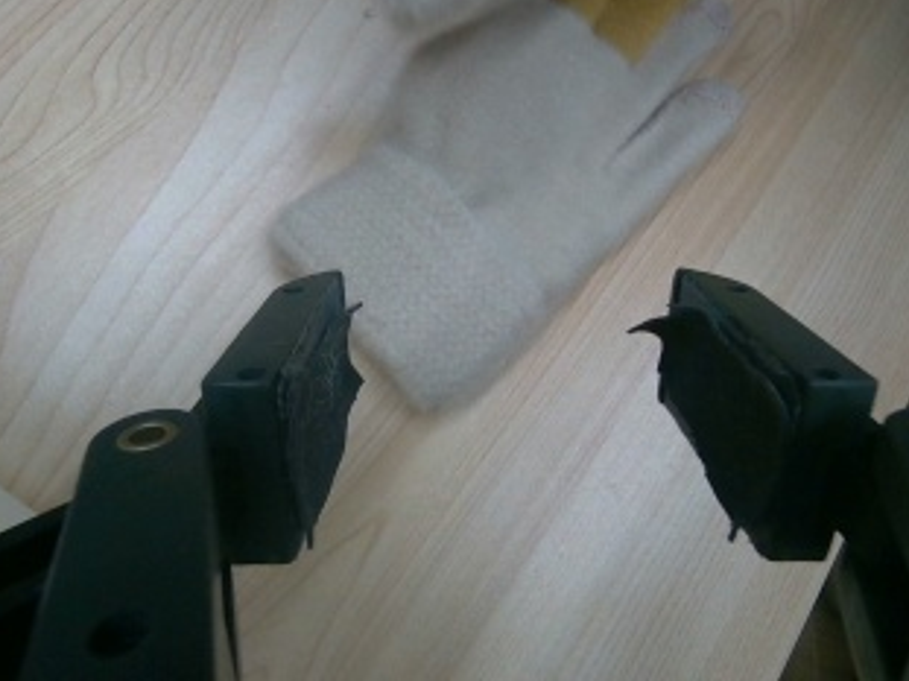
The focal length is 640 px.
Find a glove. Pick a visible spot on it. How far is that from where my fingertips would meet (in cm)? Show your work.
Where the fingertips would meet: at (493, 303), depth ~ 10.8 cm
Glove: at (545, 138), depth ~ 21.8 cm
Forward = object depth - fingertip depth = 21.8 - 10.8 = 11.0 cm
Right of the fingertips ~ 2.3 cm
Down from the fingertips ~ -6.1 cm
Distance = sqrt(forward**2 + right**2 + down**2) = sqrt(11.0**2 + 2.3**2 + (-6.1)**2) = 12.8 cm
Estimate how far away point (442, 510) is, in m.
0.187
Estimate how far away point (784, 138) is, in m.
0.242
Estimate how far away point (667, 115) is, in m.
0.230
